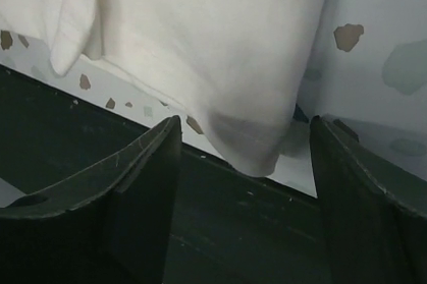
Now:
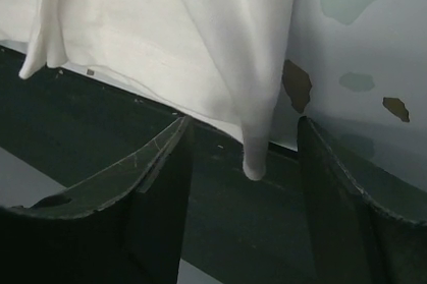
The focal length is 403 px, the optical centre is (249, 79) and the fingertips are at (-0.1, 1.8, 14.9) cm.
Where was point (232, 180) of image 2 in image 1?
[259, 228]
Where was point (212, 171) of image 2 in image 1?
[236, 216]
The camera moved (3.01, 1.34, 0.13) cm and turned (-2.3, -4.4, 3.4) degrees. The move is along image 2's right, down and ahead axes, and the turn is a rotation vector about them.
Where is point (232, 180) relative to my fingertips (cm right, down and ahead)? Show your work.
Same point in image 1: (259, 228)
Lens distortion: small
With the camera's turn undone = (259, 228) rotated by (2.3, 4.4, -3.4) degrees = (298, 209)
Disparity in x = 298 - 232 = 66 px
Pixels from centre = 298 - 249 = 49 px
Depth = (focal length * move right - pixels from centre * move ahead) / disparity = (403 * 3.01 - 49 * 0.13) / 66 = (1213.03 - 6.37) / 66 = 1206.66 / 66 = 18.3 cm
Right of the camera = (x - centre x) * depth / focal length = (232 - 249) * 18.3 / 403 = -0.8 cm
Down from the camera = (y - centre y) * depth / focal length = (180 - 79) * 18.3 / 403 = 4.6 cm
From the fingertips = (right, down, depth) - fingertips = (-0.8, 4.6, 18.3) - (-0.1, 1.8, 14.9) = (-0.7, 2.8, 3.4) cm
Would the fingertips close on that exact spot? no
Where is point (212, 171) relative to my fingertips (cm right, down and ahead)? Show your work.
Same point in image 1: (236, 216)
Lens distortion: small
With the camera's turn undone = (236, 216) rotated by (2.3, 4.4, -3.4) degrees = (275, 198)
Disparity in x = 275 - 212 = 63 px
Pixels from centre = 275 - 249 = 26 px
Depth = (focal length * move right - pixels from centre * move ahead) / disparity = (403 * 3.01 - 26 * 0.13) / 63 = (1213.03 - 3.38) / 63 = 1209.65 / 63 = 19.2 cm
Right of the camera = (x - centre x) * depth / focal length = (212 - 249) * 19.2 / 403 = -1.8 cm
Down from the camera = (y - centre y) * depth / focal length = (171 - 79) * 19.2 / 403 = 4.4 cm
From the fingertips = (right, down, depth) - fingertips = (-1.8, 4.4, 19.2) - (-0.1, 1.8, 14.9) = (-1.7, 2.6, 4.3) cm
Would the fingertips close on that exact spot? no
